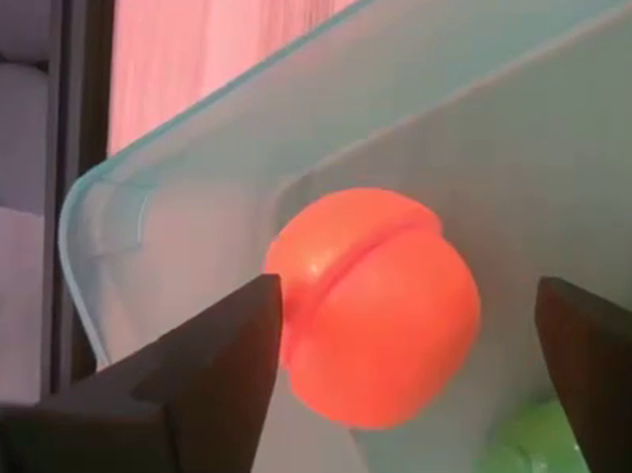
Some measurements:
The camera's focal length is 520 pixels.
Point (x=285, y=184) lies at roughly 164 millimeters from the camera.
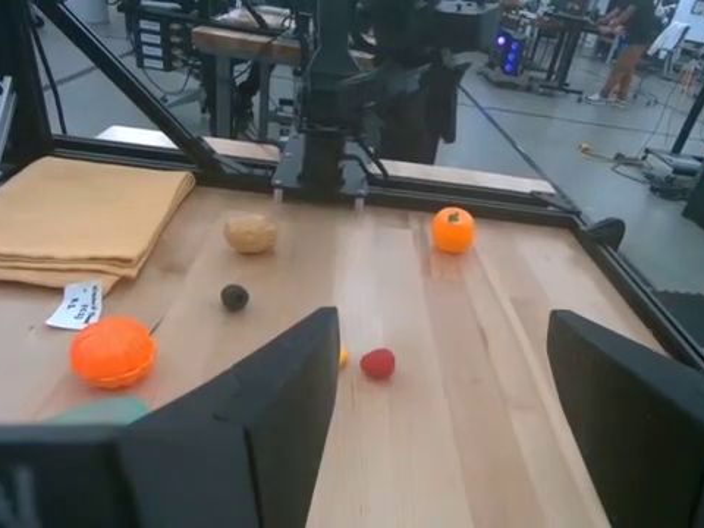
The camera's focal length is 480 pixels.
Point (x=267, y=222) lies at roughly 509 millimeters from the camera.
